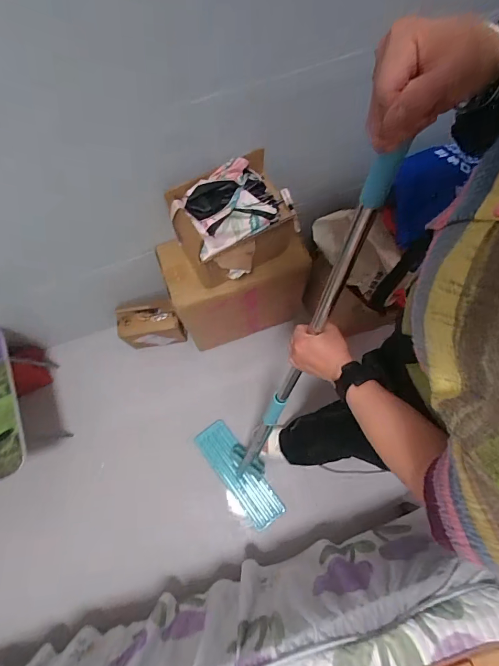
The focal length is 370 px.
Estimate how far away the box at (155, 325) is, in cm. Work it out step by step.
Edge pixels: (117, 332), (181, 323)
Actual size ~ 20.4 cm
Size in pixels = sqrt((181 - 117)**2 + (332 - 323)**2) = 65 px
Depth = focal length * actual size / size in pixels = 370 * 20.4 / 65 = 116.1 cm
